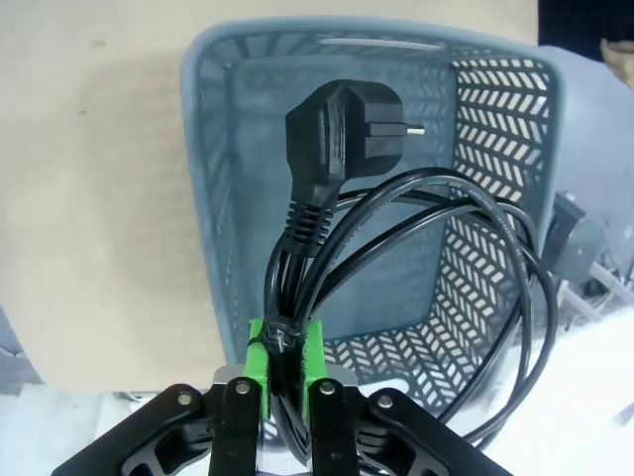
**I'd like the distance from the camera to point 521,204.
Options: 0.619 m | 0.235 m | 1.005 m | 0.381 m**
0.235 m

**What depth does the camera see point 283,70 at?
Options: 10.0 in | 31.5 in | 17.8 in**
10.0 in

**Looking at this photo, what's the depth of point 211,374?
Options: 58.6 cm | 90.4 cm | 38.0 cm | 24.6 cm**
38.0 cm

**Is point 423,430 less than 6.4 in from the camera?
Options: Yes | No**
Yes

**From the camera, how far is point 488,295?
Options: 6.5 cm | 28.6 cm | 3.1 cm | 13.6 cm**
28.6 cm

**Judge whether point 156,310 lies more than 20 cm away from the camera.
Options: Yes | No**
Yes

